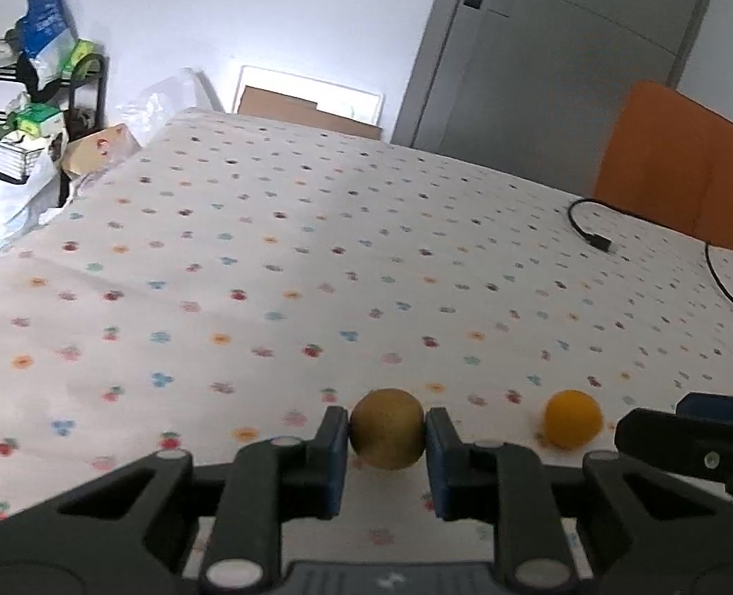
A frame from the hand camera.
The distance from the camera to pixel <189, 151> is 352 millimeters.
The range from the camera to pixel <567, 216> is 441 millimeters.
Pixel <366, 275> appears at a camera distance of 273 millimeters.
The range from the camera to pixel <240, 279> is 241 millimeters.
distance from pixel <366, 275> to pixel <189, 151> is roughly 175 millimeters
